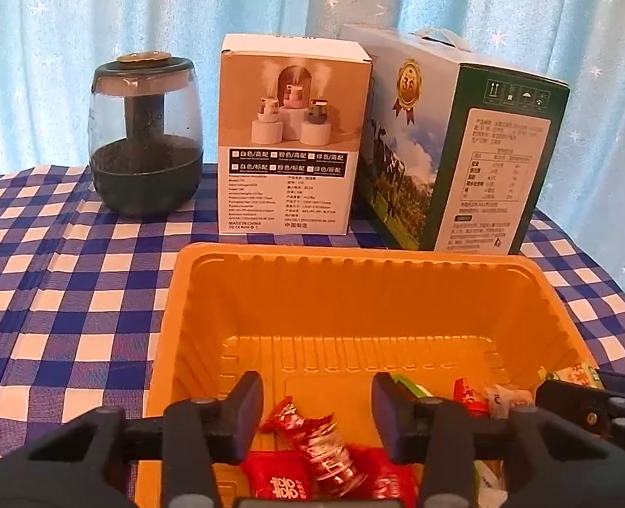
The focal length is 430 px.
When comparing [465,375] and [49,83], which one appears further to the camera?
[49,83]

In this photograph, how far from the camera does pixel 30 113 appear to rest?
682 mm

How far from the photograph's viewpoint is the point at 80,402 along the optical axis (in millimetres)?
248

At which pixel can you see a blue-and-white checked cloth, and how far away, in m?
(10, 314), 0.299 m

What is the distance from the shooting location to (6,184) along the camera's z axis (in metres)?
0.484

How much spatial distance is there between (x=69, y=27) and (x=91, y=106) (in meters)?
0.371

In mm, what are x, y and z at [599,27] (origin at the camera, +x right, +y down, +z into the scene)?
(476, -388, 539)

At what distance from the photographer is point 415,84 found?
0.352m

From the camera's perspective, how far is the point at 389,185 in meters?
0.420

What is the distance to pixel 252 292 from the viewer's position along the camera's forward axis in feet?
0.981

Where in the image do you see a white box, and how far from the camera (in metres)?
(292, 140), 0.389 metres

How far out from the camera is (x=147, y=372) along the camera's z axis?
0.278 metres

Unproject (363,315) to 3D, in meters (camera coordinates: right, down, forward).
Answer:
(0.038, 0.045, 0.316)

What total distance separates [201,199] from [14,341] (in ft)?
0.881

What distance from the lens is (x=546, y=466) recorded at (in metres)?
0.063

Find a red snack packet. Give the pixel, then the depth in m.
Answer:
(315, 440), 0.225 m

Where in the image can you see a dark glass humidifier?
(144, 134)

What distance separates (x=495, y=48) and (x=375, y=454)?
58.6 centimetres

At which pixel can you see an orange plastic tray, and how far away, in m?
(366,279), 0.304 m

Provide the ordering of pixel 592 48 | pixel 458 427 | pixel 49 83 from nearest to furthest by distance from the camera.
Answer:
pixel 458 427 → pixel 592 48 → pixel 49 83

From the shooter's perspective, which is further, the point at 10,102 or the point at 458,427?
the point at 10,102

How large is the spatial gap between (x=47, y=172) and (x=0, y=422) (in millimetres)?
401

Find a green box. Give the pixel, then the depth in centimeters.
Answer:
(454,151), 32.9 centimeters
